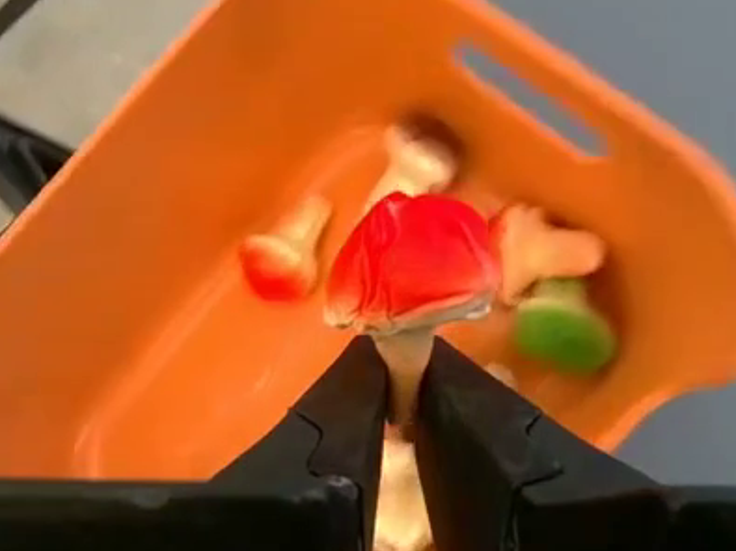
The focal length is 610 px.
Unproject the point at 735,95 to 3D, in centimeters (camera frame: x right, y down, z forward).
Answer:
(11.7, -5.8, 19.5)

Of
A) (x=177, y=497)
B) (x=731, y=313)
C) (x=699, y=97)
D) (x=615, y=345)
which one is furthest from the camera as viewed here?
(x=699, y=97)

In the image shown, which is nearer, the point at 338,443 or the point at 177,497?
the point at 177,497

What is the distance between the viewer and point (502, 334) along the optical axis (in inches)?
7.56

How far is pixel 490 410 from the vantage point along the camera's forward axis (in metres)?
0.076

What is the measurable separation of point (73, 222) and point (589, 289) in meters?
0.147

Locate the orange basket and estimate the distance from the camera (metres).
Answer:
(638, 198), 0.140 metres

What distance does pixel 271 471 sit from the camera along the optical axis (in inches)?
2.39

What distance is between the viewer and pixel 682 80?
0.200 metres

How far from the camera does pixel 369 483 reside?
2.57 inches

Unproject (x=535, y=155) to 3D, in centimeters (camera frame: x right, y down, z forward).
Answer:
(4.5, -3.3, 16.4)

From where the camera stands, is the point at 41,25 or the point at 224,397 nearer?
the point at 224,397

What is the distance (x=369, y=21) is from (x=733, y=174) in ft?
0.404

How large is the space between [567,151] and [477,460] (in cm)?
10.2

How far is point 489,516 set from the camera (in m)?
0.067

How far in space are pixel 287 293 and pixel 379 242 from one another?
0.385 feet

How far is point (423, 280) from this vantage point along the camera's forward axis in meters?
0.087

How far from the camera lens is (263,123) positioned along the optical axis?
18.6cm
